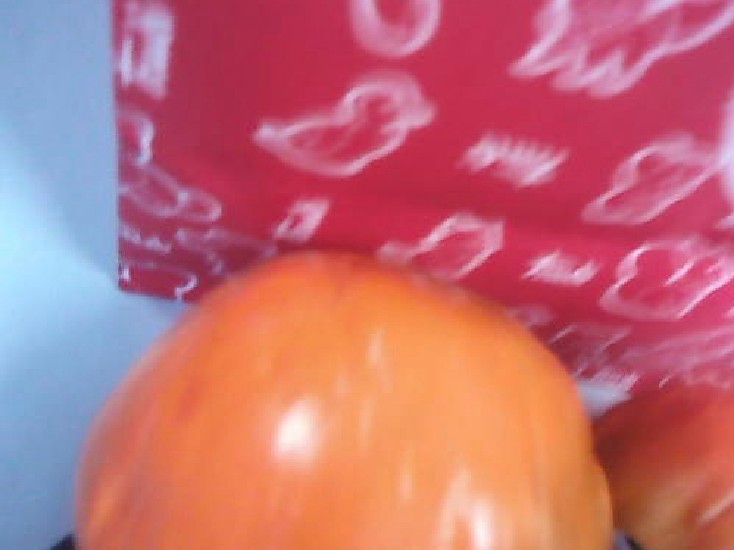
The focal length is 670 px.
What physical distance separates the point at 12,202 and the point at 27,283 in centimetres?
1.7

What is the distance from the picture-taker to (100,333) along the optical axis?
0.141 metres

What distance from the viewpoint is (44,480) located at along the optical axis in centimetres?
13.1

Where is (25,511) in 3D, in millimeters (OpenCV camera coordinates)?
(-63, 44, 129)

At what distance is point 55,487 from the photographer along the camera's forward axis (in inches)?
5.17

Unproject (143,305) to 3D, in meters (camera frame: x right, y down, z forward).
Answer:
(-0.047, 0.006, 0.145)

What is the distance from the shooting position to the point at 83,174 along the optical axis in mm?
149

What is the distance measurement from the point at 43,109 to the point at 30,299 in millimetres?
42

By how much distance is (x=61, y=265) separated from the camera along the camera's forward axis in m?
0.142

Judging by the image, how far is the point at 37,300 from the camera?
0.139 m

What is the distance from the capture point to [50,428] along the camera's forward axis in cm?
13.4

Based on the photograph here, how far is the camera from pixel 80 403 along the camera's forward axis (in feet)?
0.447

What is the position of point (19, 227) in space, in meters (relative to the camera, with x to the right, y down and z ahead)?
(-0.070, -0.010, 0.142)

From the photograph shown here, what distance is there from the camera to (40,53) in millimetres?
153
